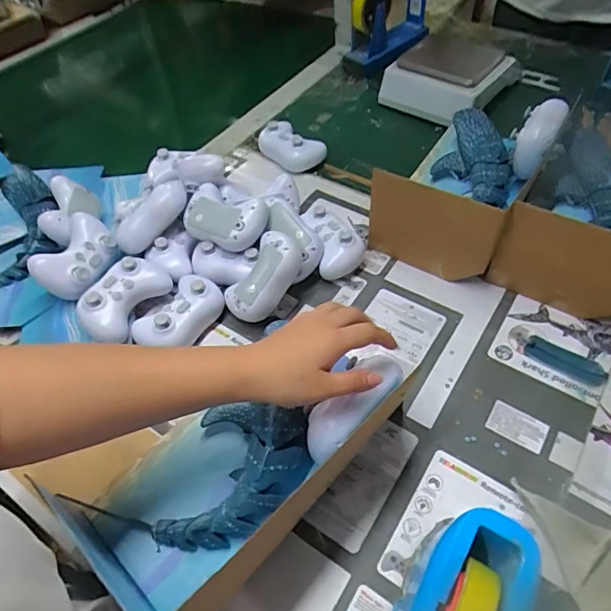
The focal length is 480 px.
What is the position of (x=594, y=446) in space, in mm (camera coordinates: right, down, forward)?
(287, 140, 473)

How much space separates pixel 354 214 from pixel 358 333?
1.178 ft

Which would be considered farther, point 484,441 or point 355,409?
point 484,441

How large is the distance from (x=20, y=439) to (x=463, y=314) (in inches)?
18.56

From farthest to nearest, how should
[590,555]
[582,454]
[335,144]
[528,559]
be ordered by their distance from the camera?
[335,144]
[582,454]
[590,555]
[528,559]

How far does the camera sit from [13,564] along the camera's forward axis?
7.51 inches

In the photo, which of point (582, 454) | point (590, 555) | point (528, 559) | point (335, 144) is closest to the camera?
point (528, 559)

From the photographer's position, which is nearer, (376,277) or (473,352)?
(473,352)

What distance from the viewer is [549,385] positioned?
51.9cm

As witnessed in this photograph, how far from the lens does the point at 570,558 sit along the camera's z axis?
0.413 metres

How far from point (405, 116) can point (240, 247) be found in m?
0.474

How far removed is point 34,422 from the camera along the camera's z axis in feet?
0.988

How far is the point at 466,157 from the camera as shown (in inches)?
26.66

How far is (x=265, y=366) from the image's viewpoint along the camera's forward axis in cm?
35.1

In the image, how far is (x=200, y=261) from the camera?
2.019 feet

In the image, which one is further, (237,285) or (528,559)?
(237,285)

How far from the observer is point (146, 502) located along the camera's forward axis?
422 millimetres

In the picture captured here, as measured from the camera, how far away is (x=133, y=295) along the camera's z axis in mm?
566

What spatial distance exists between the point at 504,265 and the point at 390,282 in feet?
0.458

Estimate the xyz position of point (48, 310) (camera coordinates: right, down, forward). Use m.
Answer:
(-0.320, 0.006, 0.591)

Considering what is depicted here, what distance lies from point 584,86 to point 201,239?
2.732 feet

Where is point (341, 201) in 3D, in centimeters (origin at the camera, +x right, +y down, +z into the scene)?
(5.4, -15.6, 71.2)

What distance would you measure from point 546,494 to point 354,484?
0.181 m
